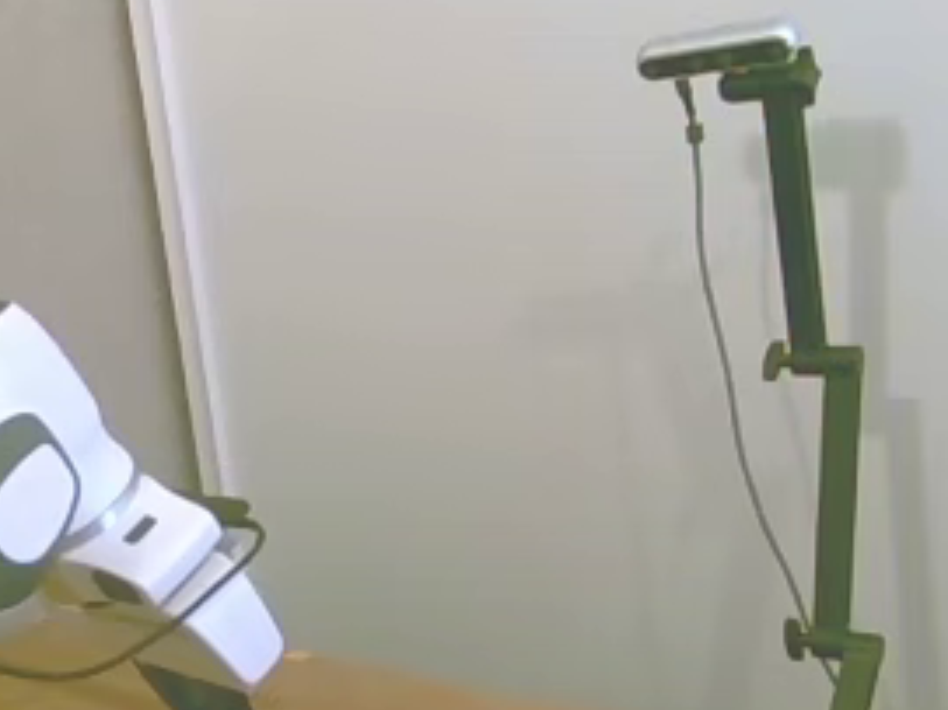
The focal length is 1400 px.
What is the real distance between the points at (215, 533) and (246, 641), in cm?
6.4
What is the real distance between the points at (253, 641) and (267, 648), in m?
0.011
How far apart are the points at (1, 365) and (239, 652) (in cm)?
20.8
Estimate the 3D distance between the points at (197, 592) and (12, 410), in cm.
14.5
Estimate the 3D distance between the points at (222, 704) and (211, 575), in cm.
13.0
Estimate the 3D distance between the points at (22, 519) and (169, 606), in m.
0.109
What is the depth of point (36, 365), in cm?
75.9
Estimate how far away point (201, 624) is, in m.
0.777
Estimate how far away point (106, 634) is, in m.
0.892
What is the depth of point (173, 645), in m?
0.829
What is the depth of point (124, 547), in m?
0.786
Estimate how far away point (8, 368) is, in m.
0.745
